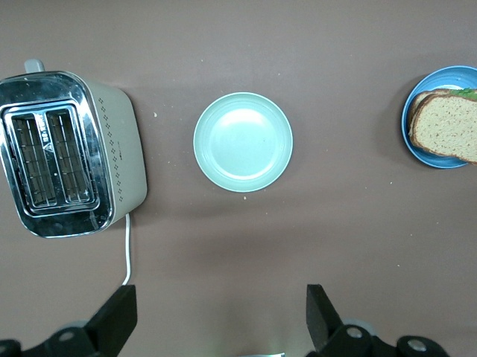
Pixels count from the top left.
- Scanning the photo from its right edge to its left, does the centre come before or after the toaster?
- before
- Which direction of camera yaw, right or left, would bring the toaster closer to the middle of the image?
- left
